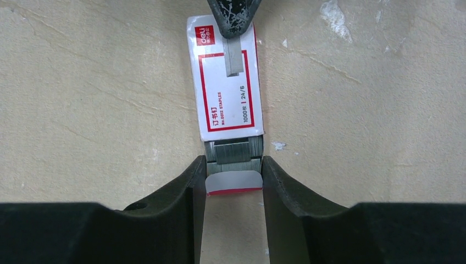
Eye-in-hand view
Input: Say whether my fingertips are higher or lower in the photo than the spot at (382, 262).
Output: Higher.
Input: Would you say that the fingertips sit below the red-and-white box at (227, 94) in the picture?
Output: Yes.
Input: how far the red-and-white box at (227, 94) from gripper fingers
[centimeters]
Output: 4.2 cm.
